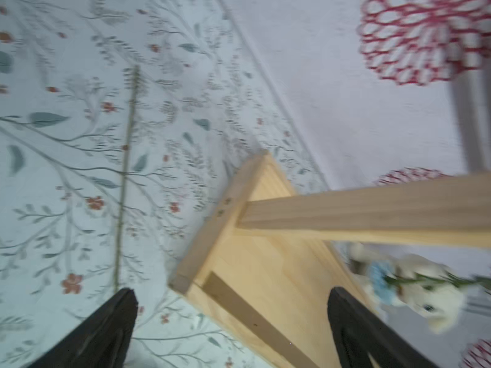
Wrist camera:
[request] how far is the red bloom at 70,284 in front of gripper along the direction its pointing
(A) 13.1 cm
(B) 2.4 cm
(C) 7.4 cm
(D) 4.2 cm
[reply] (C) 7.4 cm
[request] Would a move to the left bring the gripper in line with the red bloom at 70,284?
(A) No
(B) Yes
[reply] (B) Yes
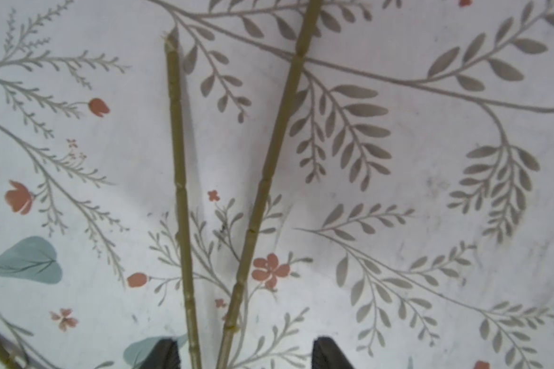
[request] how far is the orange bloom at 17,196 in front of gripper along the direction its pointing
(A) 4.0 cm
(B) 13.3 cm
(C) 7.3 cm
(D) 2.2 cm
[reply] (A) 4.0 cm
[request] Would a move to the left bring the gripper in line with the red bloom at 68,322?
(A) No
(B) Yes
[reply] (B) Yes
